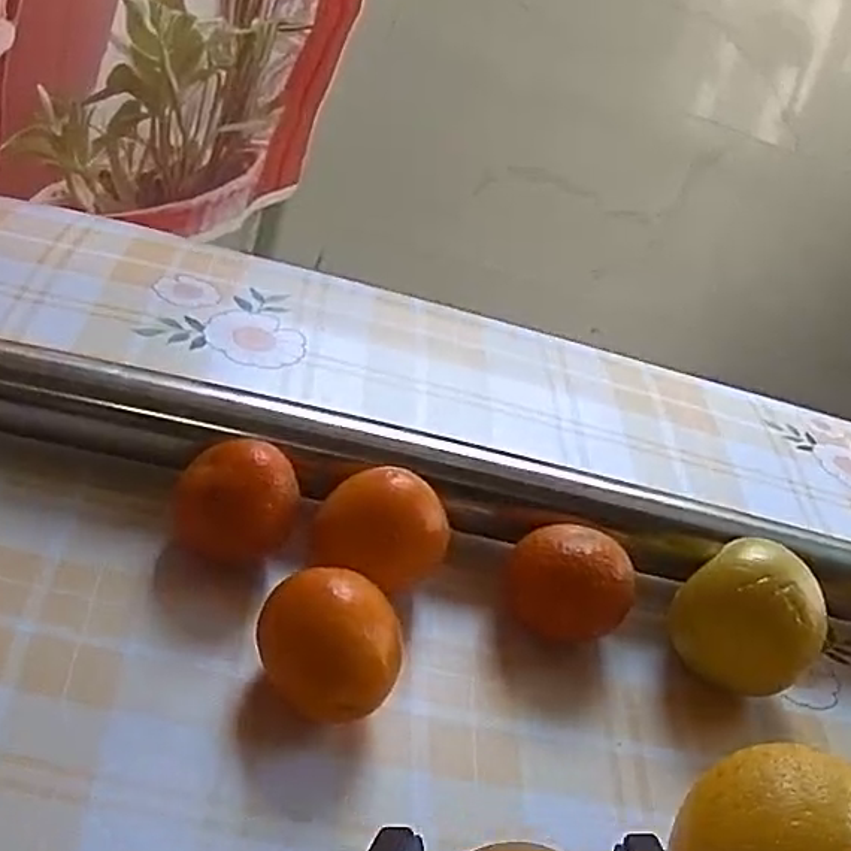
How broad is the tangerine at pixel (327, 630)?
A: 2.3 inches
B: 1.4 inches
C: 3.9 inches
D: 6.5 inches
B
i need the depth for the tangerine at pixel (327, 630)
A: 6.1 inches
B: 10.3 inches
B
